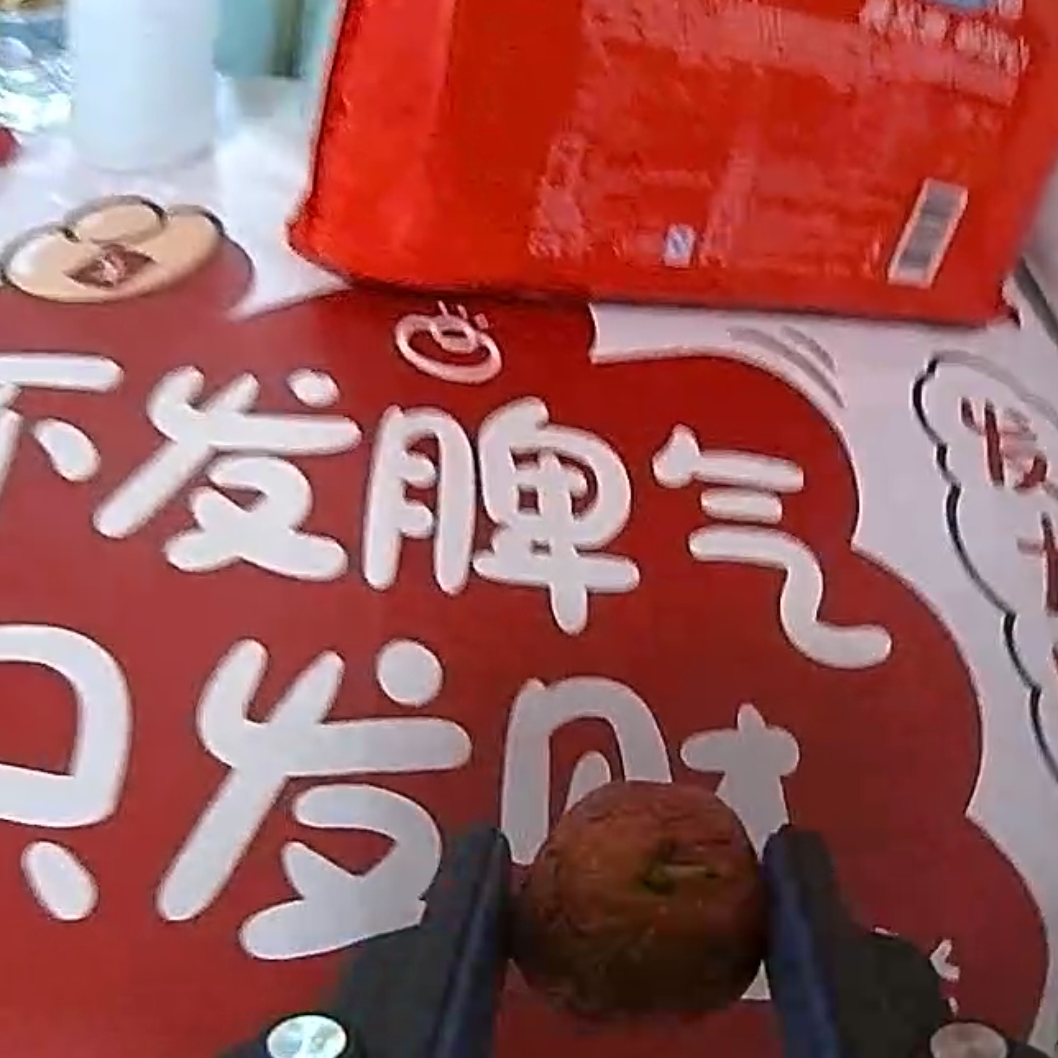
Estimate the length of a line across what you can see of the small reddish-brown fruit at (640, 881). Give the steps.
True span ≈ 2.8 cm
Endpoints: (640, 781), (640, 1017)
Apparent span = 1017 − 781 = 236 px
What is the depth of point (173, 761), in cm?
19.7
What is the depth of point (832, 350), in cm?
36.3
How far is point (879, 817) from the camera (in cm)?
23.6
